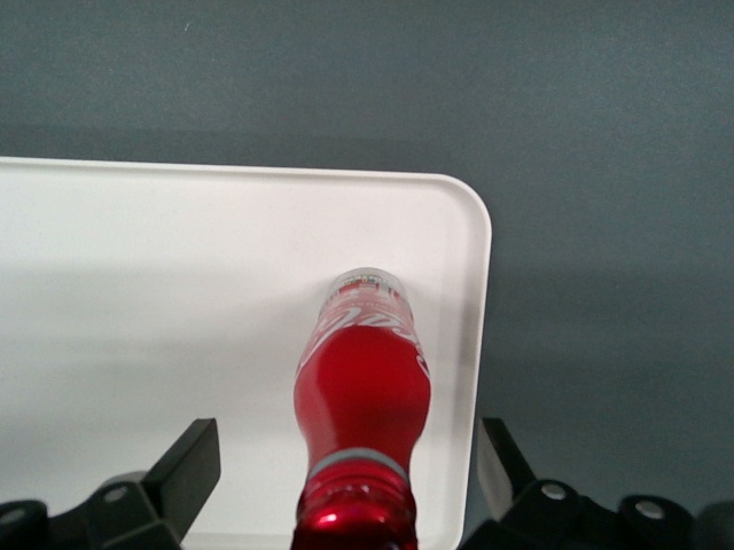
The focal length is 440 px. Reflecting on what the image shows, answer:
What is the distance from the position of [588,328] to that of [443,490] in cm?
14.8

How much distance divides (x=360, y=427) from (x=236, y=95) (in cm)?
20.7

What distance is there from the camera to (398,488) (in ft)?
0.353

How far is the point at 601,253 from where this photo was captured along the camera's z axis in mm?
277

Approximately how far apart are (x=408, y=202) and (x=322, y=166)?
0.055 meters

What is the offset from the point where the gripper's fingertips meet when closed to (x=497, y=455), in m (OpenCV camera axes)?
(0.041, -0.008, -0.044)

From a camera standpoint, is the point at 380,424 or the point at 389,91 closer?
the point at 380,424

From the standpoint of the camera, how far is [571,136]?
0.261 m

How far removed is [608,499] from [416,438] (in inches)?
10.01

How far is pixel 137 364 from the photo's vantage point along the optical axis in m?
0.283

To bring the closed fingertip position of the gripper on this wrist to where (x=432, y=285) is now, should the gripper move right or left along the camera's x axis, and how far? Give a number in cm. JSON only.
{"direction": "right", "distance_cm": 4.7}

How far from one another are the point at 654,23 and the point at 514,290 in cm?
17.2

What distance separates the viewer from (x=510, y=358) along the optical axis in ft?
0.951

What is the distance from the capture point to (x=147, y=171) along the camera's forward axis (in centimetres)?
25.9

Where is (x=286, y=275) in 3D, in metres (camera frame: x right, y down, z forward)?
(-0.053, 0.000, 0.273)

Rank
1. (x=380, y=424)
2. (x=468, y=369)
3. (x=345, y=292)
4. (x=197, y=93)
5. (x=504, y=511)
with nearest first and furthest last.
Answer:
(x=504, y=511) < (x=380, y=424) < (x=345, y=292) < (x=197, y=93) < (x=468, y=369)

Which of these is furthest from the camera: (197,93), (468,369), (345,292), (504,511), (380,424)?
(468,369)

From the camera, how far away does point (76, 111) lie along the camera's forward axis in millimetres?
253

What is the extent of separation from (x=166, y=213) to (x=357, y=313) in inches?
5.98

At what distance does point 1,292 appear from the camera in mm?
271

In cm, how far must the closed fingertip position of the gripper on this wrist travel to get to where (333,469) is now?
4.6

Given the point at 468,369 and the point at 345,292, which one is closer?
the point at 345,292

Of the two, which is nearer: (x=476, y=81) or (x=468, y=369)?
(x=476, y=81)

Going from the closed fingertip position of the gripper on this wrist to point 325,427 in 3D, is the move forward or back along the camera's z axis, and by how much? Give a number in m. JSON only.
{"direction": "back", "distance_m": 0.024}

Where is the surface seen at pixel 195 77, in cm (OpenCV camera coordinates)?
(-10.1, -11.3, 25.0)

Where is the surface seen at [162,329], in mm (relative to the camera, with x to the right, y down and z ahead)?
(-133, 34, 278)

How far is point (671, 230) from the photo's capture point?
0.900ft
